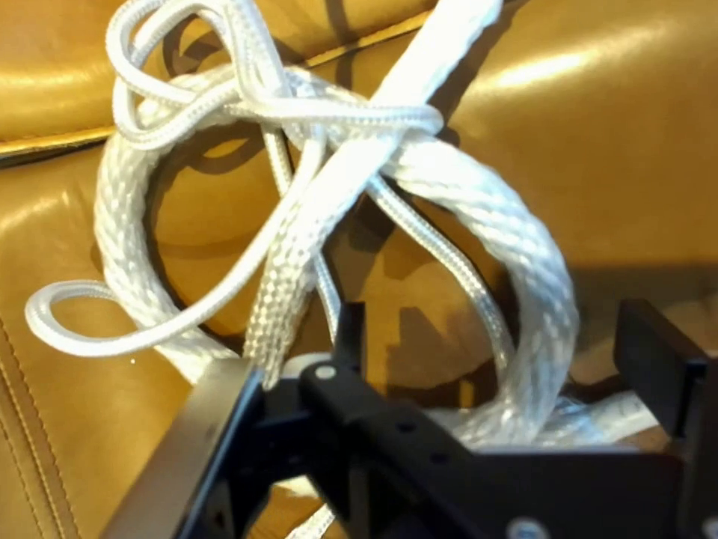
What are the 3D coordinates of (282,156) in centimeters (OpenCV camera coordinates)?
(-2.7, -4.0, 19.7)

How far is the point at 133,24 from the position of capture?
196mm

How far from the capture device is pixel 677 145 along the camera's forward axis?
0.171 m

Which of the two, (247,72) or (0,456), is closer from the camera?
(247,72)

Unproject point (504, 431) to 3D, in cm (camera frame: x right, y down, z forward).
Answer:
(4.9, 5.4, 18.0)

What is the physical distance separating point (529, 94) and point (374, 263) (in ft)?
0.266

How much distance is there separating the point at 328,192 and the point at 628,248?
0.337 ft

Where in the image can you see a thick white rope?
(530, 239)

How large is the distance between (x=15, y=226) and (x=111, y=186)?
0.057m

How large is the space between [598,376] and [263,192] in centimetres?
14.1

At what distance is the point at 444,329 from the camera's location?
0.670 ft

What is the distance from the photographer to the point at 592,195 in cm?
18.2

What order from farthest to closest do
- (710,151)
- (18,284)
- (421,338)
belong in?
(18,284) > (421,338) > (710,151)

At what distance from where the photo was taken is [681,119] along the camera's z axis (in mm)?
169

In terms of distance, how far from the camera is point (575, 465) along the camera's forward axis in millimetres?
88

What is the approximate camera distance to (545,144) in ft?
0.599

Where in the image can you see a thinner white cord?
(89,347)

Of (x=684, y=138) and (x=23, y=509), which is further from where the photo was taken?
(x=23, y=509)

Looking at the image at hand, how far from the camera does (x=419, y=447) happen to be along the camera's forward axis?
0.087 metres
